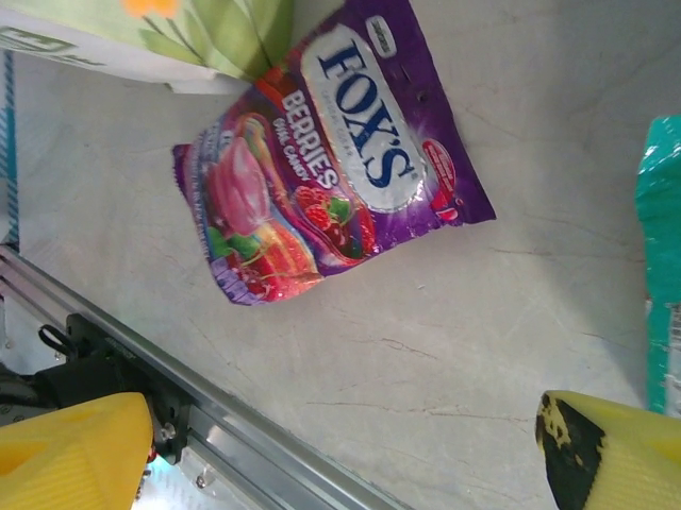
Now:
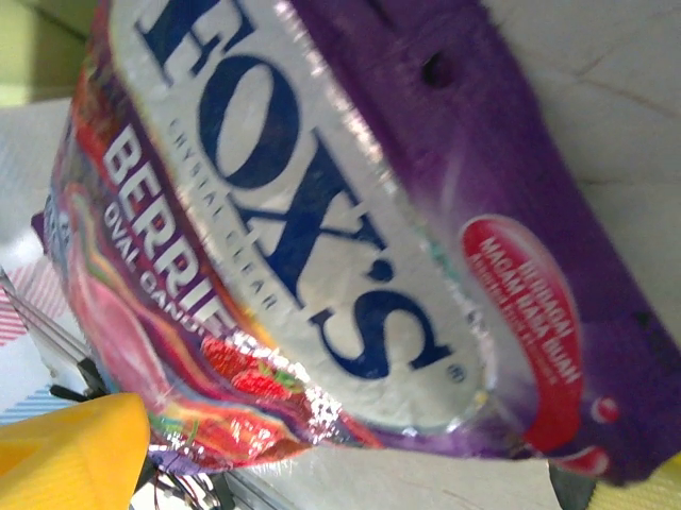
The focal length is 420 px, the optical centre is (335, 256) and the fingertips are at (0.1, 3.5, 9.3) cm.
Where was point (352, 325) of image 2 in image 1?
[380, 164]
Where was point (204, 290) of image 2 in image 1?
[319, 151]
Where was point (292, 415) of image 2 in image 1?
[322, 246]
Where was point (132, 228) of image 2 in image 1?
[289, 127]
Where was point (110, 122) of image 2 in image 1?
[289, 88]
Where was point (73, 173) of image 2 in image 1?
[255, 108]
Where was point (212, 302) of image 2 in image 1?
[321, 156]
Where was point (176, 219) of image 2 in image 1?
[314, 124]
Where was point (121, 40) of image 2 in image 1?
[308, 61]
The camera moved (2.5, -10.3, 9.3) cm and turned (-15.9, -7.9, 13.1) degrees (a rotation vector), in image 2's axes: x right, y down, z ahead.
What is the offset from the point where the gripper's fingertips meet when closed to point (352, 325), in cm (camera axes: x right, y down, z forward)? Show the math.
Same point in image 1: (380, 164)
Lens distortion: small
Without the rotation = (380, 164) rotated by (15.9, 7.9, -13.1) degrees = (408, 11)
Shift in y = 11 - 325 = -314 px
Pixels from centre = 11 - 256 = -245 px
Depth = (focal length * move down - pixels from centre * move ahead) / shift = (420 * (-10.3) - (-245) * 9.3) / (-314) = (-4326 - (-2278.5)) / (-314) = -2047.5 / (-314) = 6.5 cm
Right of the camera = (x - centre x) * depth / focal length = (352 - 335) * 6.5 / 420 = 0.3 cm
Down from the camera = (y - centre y) * depth / focal length = (325 - 256) * 6.5 / 420 = 1.1 cm
Offset = (right, down, depth) - fingertips = (0.3, 1.1, 6.5) - (0.1, 3.5, 9.3) = (0.2, -2.4, -2.8) cm
Between the fingers? no
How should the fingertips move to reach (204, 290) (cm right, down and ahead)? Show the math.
Same point in image 1: (319, 151)
Lens distortion: small
Without the rotation = (319, 151) rotated by (15.9, 7.9, -13.1) degrees = (338, 16)
Shift in y = 16 - 290 = -274 px
Pixels from centre = 16 - 256 = -240 px
Depth = (focal length * move down - pixels from centre * move ahead) / shift = (420 * (-10.3) - (-240) * 9.3) / (-274) = (-4326 - (-2232)) / (-274) = -2094 / (-274) = 7.6 cm
Right of the camera = (x - centre x) * depth / focal length = (204 - 335) * 7.6 / 420 = -2.4 cm
Down from the camera = (y - centre y) * depth / focal length = (290 - 256) * 7.6 / 420 = 0.6 cm
Offset = (right, down, depth) - fingertips = (-2.4, 0.6, 7.6) - (0.1, 3.5, 9.3) = (-2.5, -2.9, -1.7) cm
Between the fingers? no
